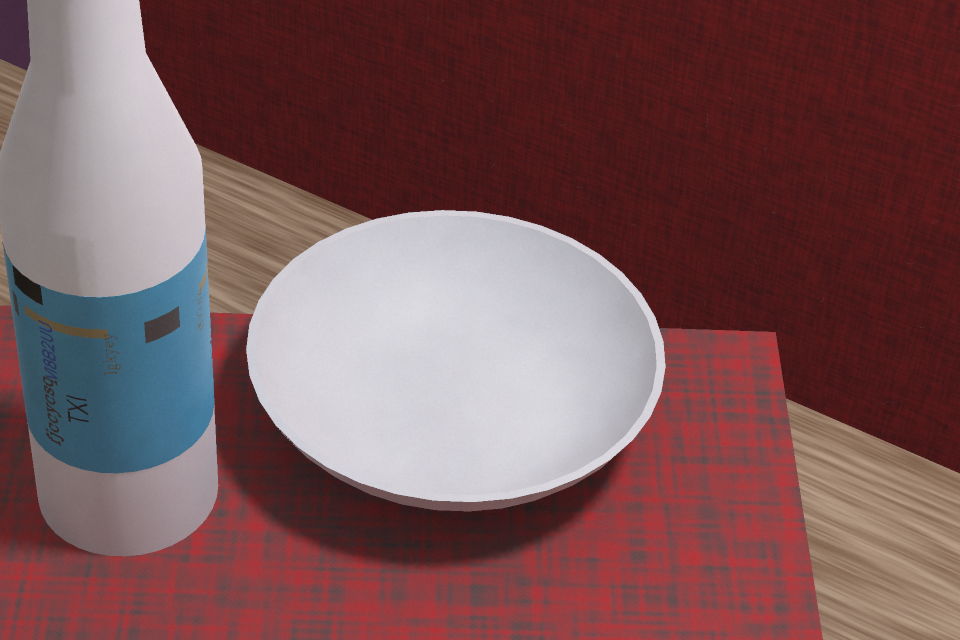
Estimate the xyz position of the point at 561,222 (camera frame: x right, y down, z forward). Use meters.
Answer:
(0.049, -0.059, 1.272)

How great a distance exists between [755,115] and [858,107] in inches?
2.46

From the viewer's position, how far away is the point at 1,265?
0.79 meters

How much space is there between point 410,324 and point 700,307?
50.9 centimetres

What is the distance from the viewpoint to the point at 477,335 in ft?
2.52

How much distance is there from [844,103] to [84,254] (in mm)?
602

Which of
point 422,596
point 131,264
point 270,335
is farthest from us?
point 270,335

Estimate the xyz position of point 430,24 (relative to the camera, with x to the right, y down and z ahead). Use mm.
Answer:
(-29, -172, 1233)

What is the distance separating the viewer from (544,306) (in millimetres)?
768

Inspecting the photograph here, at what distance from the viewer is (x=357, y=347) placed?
0.76m

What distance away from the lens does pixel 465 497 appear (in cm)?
67.1

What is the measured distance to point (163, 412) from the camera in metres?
0.65

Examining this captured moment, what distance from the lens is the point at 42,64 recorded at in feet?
1.89

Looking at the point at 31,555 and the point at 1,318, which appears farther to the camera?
the point at 1,318

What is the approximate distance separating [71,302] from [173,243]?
3.4 cm

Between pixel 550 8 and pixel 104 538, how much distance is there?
0.57 m

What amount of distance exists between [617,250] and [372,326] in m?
0.51

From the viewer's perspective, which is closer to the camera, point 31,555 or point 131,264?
point 131,264

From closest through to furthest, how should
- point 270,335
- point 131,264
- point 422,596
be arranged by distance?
1. point 131,264
2. point 422,596
3. point 270,335

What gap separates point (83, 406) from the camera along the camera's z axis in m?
0.64

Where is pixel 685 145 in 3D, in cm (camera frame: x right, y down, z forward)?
(11.5, -9.8, 118.6)

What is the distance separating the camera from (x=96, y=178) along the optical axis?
1.932 ft
